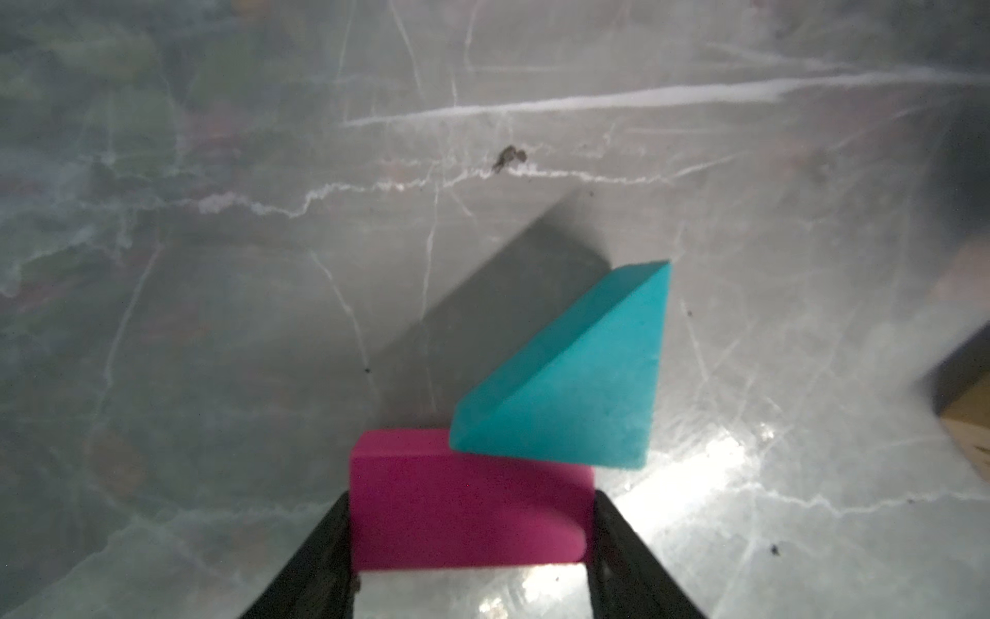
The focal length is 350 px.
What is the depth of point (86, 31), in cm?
9.8
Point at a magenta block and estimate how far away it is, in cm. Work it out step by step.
Pixel: (445, 508)
Edges: (349, 500), (594, 494)
Span in pixels = sqrt((594 - 349)**2 + (500 - 494)**2) = 245 px
Real span ~ 5.9 cm
Depth = focal length * real span / span in pixels = 350 * 5.9 / 245 = 8.4 cm
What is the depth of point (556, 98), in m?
0.095
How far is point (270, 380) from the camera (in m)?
0.100
